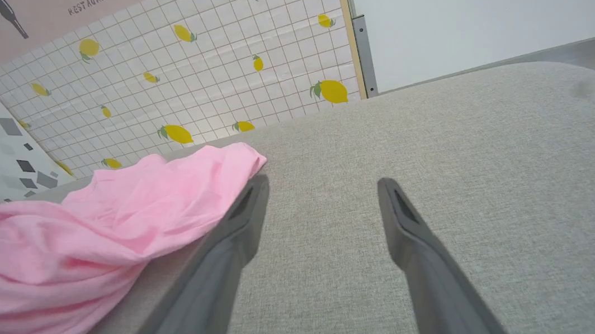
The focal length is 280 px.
- the spot at (x=361, y=96) depth from viewpoint: 883 millimeters
- the spot at (x=123, y=122) observed depth: 1018 millimeters
- spatial distance the spot at (x=404, y=5) to the spot at (x=543, y=333): 993 millimeters
- closer to viewer the spot at (x=472, y=247) vs the spot at (x=404, y=5): The spot at (x=472, y=247)
- the spot at (x=543, y=333) observed depth: 124 millimeters
- measured depth of the spot at (x=38, y=325): 184 millimeters
